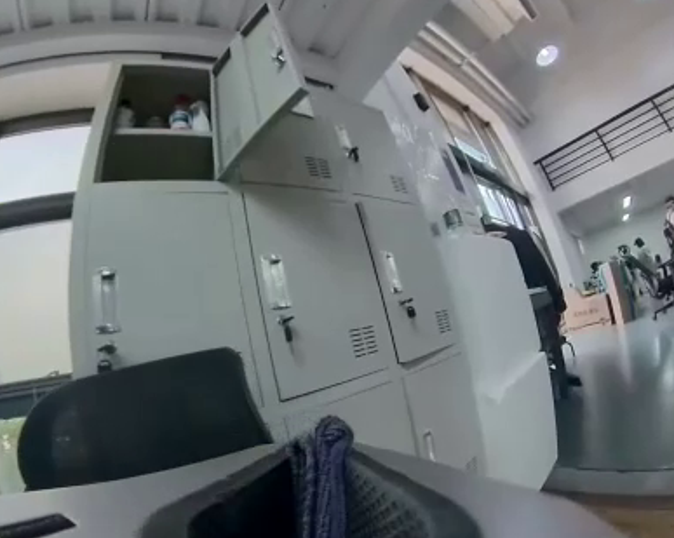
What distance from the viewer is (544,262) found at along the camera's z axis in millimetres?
2190

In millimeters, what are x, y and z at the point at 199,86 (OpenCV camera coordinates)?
(-395, -563, 680)

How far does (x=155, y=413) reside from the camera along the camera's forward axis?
0.22m

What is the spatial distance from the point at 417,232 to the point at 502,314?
1.499 feet

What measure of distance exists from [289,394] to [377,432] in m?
0.21

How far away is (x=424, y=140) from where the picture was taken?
4.268ft

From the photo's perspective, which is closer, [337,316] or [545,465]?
[337,316]

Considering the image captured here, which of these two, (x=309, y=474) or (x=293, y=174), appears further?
(x=293, y=174)

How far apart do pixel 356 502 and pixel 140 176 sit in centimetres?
82.2

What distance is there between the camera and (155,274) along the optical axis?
395 millimetres

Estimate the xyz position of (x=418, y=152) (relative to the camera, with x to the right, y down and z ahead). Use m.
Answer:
(0.369, -0.532, 1.168)

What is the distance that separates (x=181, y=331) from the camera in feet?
1.25

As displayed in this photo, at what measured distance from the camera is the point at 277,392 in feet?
1.38

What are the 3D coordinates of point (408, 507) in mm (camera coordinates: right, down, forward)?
(22, 66, 56)

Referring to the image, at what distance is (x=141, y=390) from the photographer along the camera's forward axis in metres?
0.24

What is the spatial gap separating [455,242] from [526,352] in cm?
53.5

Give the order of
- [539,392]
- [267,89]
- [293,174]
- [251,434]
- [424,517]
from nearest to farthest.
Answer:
[424,517], [251,434], [267,89], [293,174], [539,392]

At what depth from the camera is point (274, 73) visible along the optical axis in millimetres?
463

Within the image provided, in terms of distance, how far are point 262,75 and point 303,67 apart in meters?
1.50

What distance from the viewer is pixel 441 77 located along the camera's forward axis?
4119 mm

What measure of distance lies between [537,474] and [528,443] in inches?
6.72

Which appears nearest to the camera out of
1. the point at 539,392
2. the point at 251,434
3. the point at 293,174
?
the point at 251,434

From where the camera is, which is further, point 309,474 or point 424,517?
point 309,474
